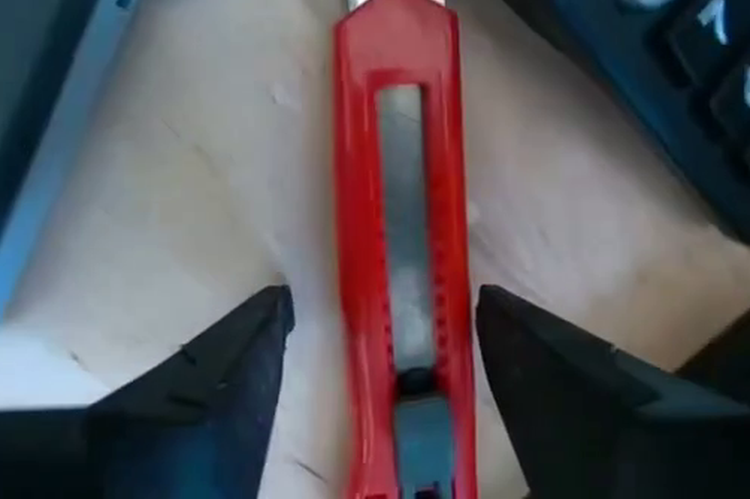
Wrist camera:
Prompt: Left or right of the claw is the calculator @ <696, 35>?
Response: right

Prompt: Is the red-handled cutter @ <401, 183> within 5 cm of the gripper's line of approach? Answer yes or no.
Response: yes

